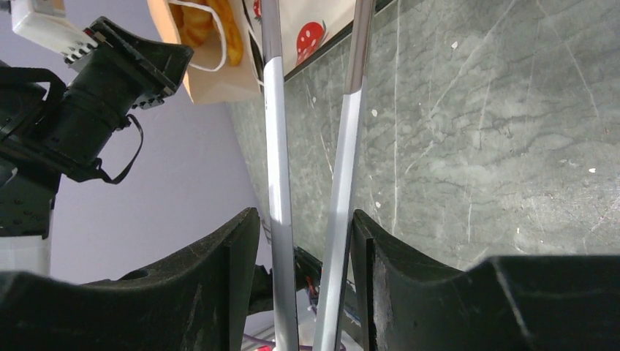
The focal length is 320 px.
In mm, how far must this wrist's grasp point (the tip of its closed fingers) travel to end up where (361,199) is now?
204

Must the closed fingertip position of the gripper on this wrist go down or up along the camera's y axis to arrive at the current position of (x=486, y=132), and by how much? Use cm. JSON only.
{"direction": "up", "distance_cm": 4.3}

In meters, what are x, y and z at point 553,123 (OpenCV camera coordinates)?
(0.114, -0.024, 0.151)

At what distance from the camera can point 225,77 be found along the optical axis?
489mm

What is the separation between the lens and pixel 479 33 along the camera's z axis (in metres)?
0.169

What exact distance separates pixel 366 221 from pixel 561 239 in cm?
12.2

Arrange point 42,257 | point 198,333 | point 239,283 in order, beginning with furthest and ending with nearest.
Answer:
1. point 42,257
2. point 239,283
3. point 198,333

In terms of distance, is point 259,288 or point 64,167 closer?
point 64,167

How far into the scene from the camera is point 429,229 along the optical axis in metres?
0.259

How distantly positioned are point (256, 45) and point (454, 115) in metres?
0.347

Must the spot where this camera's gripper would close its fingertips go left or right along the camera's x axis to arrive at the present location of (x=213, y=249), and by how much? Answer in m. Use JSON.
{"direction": "left", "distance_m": 0.024}

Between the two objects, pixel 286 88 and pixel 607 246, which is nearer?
pixel 607 246

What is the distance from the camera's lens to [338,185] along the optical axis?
0.417ft

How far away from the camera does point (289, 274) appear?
12.3cm

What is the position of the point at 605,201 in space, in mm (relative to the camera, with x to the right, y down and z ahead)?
(132, 12, 142)

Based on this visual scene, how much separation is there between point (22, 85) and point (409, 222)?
364 mm

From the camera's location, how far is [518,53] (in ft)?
0.509

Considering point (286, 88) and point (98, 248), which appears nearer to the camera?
point (286, 88)

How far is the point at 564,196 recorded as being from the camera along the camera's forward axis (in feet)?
0.515

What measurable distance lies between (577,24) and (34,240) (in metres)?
0.476

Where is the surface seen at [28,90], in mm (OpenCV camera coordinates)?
(-257, -75, 280)

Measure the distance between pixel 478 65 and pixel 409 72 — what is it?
0.055 m

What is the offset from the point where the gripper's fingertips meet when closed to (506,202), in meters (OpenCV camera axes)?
(0.119, -0.001, 0.039)

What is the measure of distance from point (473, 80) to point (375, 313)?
15.4 centimetres

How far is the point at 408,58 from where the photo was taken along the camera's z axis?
22.0cm

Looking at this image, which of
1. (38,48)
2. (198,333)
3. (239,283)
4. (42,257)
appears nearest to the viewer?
(198,333)

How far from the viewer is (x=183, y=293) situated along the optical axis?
67 millimetres
